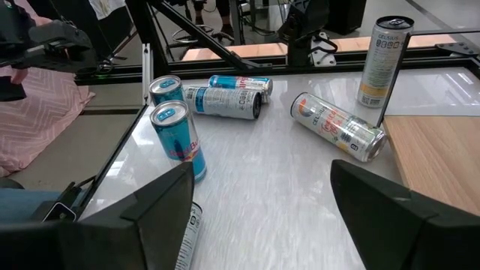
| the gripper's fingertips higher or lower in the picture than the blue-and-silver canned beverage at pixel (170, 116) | lower |
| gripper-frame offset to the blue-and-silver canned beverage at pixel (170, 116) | 100 mm left; 36 mm down; 210 mm forward |
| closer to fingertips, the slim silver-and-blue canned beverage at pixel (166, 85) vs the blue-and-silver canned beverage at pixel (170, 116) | blue-and-silver canned beverage |
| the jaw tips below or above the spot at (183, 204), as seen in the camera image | above |
